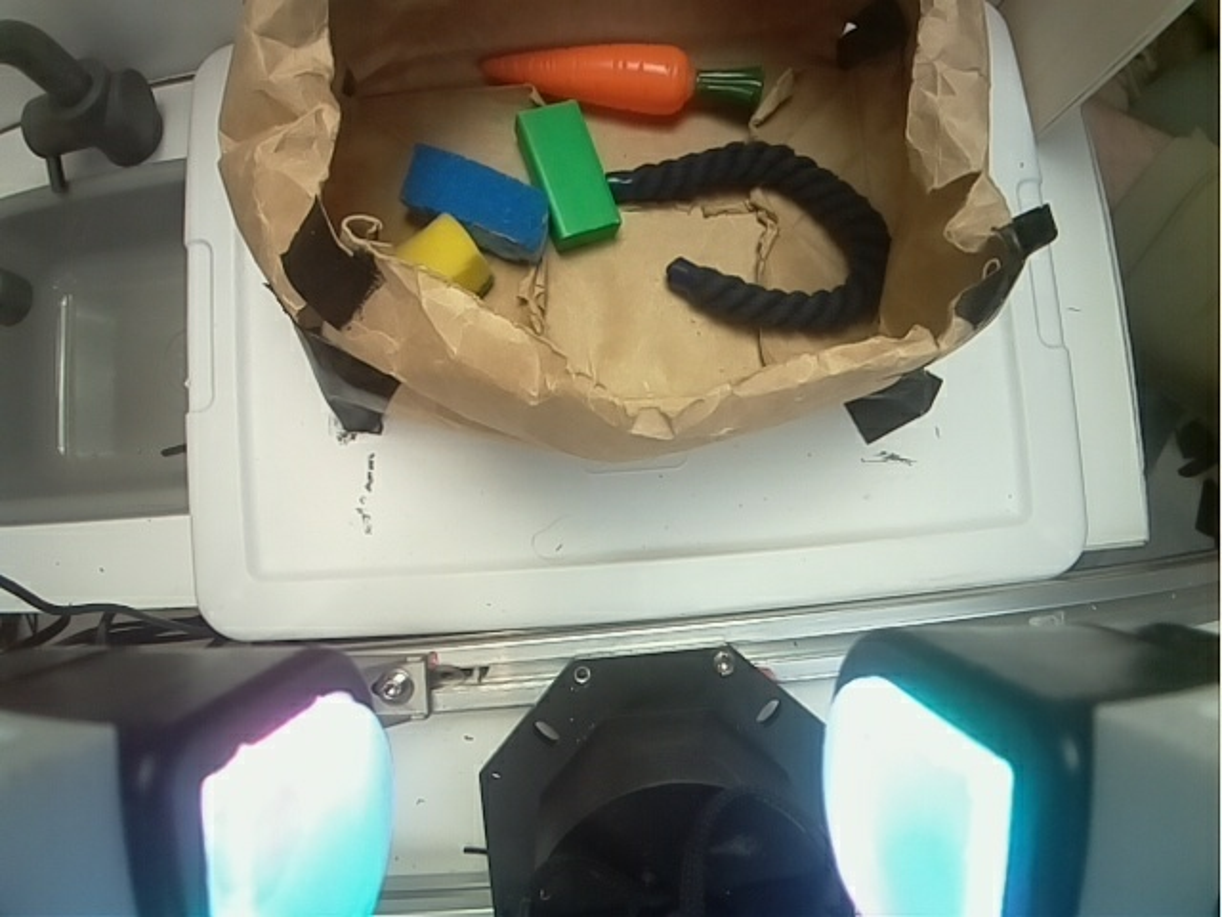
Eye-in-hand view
camera-to-green block at (568,172) distance ... 0.280 m
viewer distance to the paper bag at (573,392) ... 0.178 m
required jaw opening for the green block at (568,172) ... 0.030 m
Euclidean distance the white lid at (631,516) to the paper bag at (573,392) ... 0.119 m
the white lid at (631,516) z distance from camera ... 0.286 m
